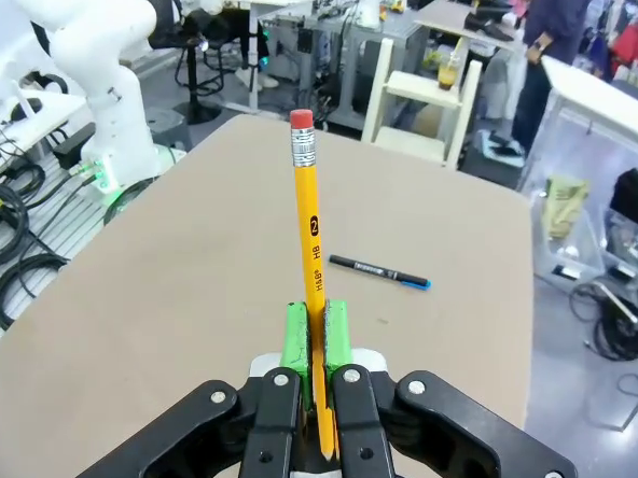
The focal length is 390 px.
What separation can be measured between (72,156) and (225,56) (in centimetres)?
253.6

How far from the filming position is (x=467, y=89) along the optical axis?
141.7 cm

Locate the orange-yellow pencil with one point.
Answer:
[307, 216]

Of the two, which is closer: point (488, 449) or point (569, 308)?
point (488, 449)

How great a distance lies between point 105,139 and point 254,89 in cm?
184.5

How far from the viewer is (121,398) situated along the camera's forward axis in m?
0.335

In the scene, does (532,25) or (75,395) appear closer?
(75,395)

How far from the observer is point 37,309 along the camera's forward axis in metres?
0.393

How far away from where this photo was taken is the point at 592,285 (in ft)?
5.337

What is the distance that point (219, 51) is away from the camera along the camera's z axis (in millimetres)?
2794

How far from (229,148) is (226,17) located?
199.6cm

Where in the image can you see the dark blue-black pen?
(378, 271)

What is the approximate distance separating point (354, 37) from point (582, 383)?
6.571ft

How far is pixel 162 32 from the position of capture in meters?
1.967

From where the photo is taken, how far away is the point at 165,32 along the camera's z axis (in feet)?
6.498

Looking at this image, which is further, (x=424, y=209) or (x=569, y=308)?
(x=569, y=308)

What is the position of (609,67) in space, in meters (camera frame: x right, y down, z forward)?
(3.909, -2.308, 3.844)

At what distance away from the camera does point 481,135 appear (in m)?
1.724

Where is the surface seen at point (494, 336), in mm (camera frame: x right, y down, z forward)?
(209, 116, 425)
